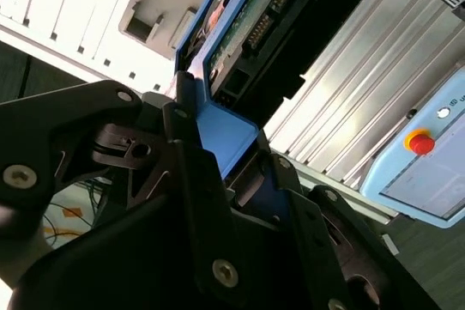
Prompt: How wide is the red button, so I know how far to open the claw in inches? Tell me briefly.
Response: Probably around 1.4in.

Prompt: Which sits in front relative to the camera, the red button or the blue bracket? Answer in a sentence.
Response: I'd say the blue bracket.

